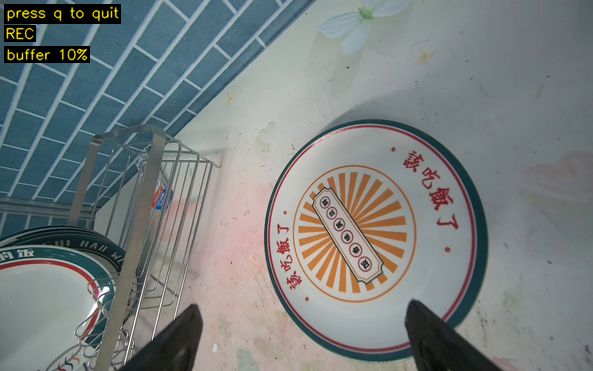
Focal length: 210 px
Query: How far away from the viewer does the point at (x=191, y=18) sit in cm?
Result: 32.3
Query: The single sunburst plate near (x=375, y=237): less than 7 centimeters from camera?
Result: no
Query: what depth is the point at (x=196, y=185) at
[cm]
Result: 38.8
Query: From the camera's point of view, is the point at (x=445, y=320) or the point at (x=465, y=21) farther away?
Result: point at (x=465, y=21)
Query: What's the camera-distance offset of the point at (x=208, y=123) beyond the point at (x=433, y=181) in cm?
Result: 25.5
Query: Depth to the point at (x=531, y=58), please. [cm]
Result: 16.7
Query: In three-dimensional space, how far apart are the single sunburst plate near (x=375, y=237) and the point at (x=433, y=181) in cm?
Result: 5.9
